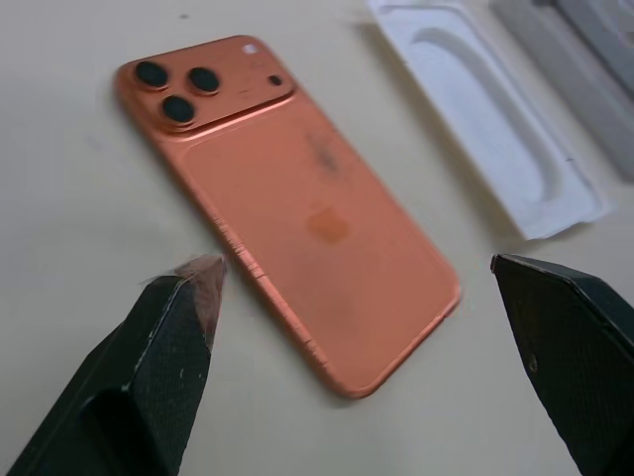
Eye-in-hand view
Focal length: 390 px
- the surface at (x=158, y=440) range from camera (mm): 62
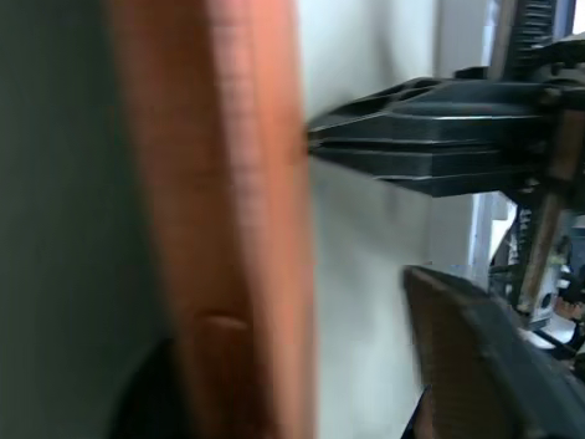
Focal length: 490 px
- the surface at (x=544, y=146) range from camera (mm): 140
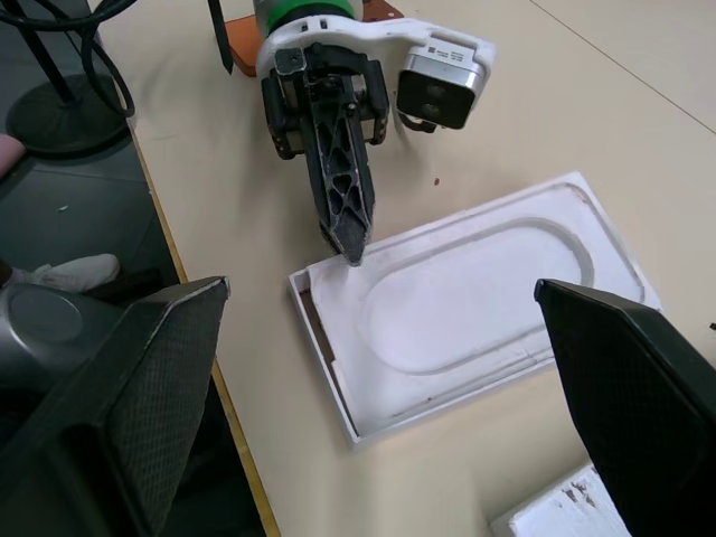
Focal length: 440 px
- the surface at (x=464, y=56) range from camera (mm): 216
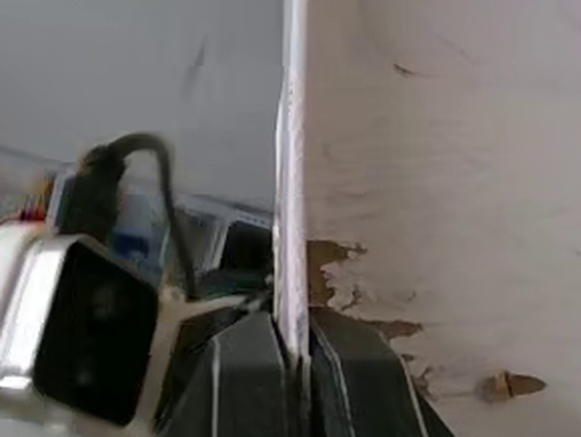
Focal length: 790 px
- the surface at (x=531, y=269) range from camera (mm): 140
